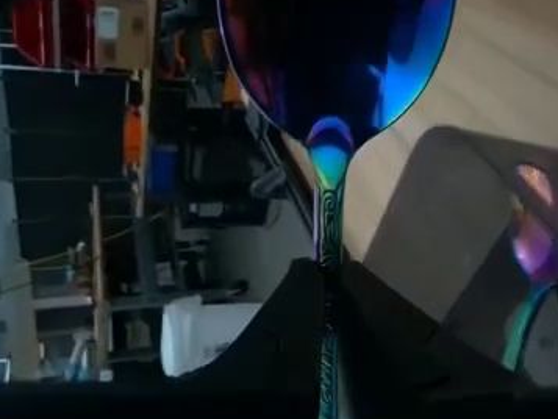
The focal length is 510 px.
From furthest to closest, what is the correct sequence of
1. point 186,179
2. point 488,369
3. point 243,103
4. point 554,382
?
point 186,179, point 243,103, point 554,382, point 488,369

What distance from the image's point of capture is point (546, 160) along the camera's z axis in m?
0.263

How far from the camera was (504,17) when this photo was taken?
286mm

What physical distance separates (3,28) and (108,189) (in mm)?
1433

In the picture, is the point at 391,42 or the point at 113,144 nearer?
the point at 391,42

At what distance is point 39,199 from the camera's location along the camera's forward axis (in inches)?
175.52

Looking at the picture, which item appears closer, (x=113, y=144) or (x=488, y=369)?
(x=488, y=369)

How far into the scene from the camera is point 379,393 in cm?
7.3

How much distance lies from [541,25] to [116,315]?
379.2 cm

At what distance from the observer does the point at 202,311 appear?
10.253ft

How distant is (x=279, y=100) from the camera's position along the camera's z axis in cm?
10.6

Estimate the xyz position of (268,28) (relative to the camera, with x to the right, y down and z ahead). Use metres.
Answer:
(-0.002, -0.036, 0.101)

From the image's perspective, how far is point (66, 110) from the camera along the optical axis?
412.6 cm

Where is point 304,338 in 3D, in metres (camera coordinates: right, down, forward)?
(0.003, 0.018, 0.070)

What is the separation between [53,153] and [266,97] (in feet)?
15.142

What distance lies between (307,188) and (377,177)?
0.452ft

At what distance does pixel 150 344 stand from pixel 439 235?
376.6 centimetres

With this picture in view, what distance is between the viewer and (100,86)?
403.1 cm

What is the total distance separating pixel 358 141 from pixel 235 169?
282.4cm

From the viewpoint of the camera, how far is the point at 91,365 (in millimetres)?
3700

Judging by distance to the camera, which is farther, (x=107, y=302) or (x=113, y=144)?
(x=113, y=144)

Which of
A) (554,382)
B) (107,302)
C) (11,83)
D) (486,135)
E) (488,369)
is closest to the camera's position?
(488,369)

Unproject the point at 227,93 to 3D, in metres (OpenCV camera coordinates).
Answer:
(-0.256, -0.584, 2.536)
